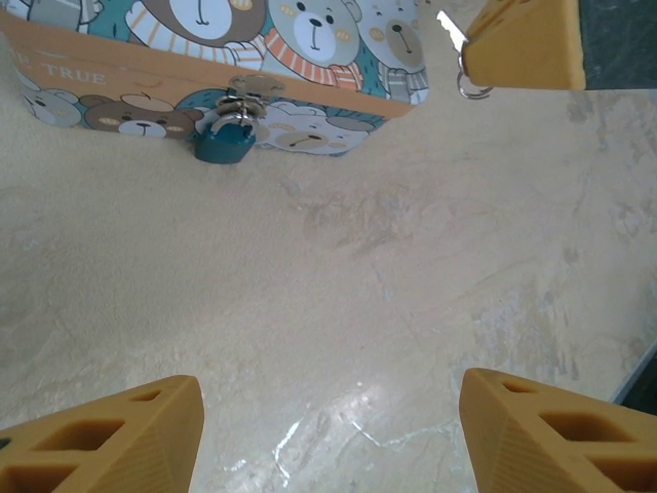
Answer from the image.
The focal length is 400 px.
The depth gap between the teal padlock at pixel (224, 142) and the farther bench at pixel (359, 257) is 0.05 m.
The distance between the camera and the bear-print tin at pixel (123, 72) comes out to 0.15 m.
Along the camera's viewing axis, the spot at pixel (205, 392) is 0.19 m out.
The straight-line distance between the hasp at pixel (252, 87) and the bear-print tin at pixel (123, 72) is 0.05 m.
